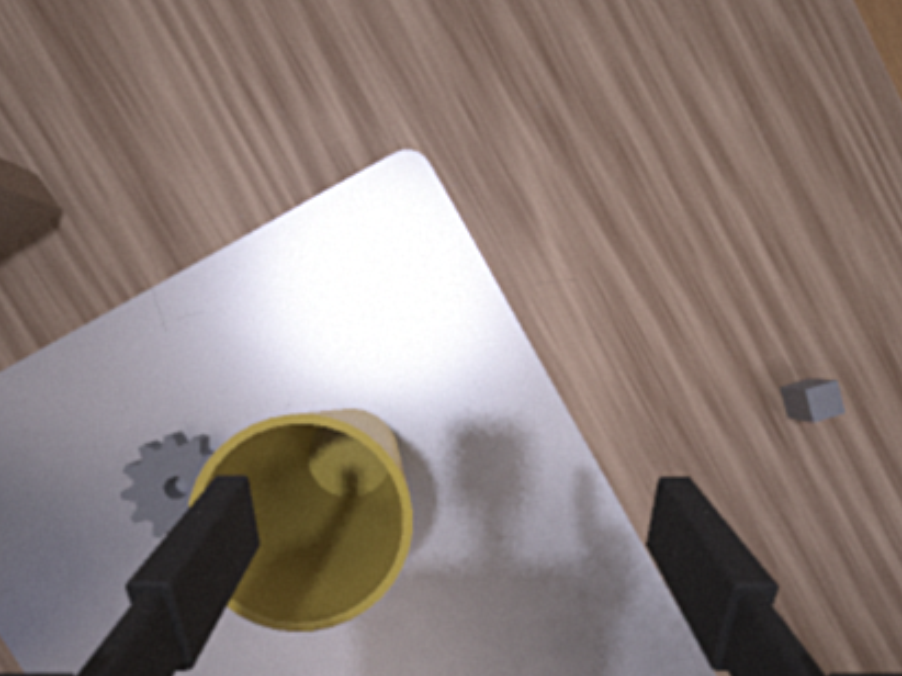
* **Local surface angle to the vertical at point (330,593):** 6 deg
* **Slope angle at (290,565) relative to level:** 84 deg
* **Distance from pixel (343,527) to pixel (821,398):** 24.4 cm
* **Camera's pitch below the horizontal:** 86 deg
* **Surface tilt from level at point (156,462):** 1 deg
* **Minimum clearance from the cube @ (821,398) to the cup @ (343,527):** 20.6 cm
